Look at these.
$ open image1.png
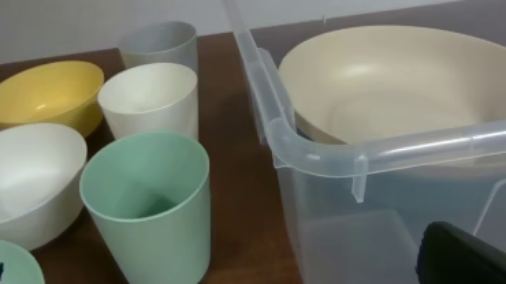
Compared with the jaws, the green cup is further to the left in the image.
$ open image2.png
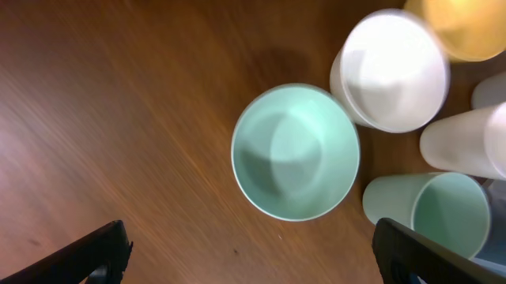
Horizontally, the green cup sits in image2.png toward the right.
